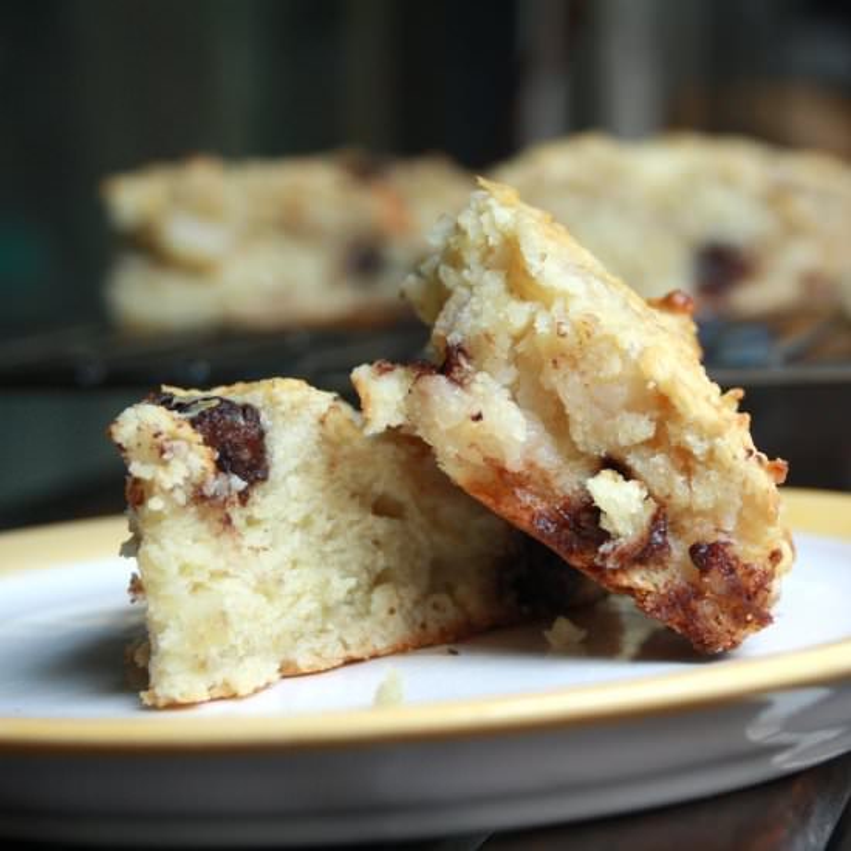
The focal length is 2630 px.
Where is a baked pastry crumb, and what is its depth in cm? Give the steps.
Location: (590, 423)
Edges: (432, 256), (766, 622)
Apparent size = √((766 − 432)² + (622 − 256)²) = 495 px
True size ≈ 7.5 cm
Depth = focal length × true size / apparent size = 2630 × 7.5 / 495 = 39.8 cm
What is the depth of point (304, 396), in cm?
41.2
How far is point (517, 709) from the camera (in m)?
0.331
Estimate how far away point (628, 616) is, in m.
0.424
